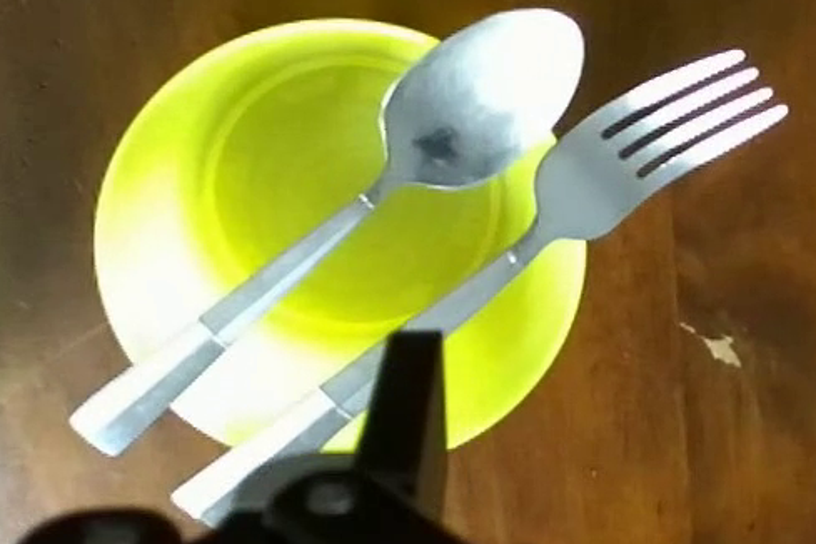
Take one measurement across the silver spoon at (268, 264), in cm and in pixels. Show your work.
Actual size ≈ 15.9 cm
Endpoints: (70, 420), (575, 25)
Size in pixels = √((575 - 70)² + (420 - 25)²) = 641 px
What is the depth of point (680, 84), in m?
0.285
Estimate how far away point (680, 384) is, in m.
0.382
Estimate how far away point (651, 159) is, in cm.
29.9
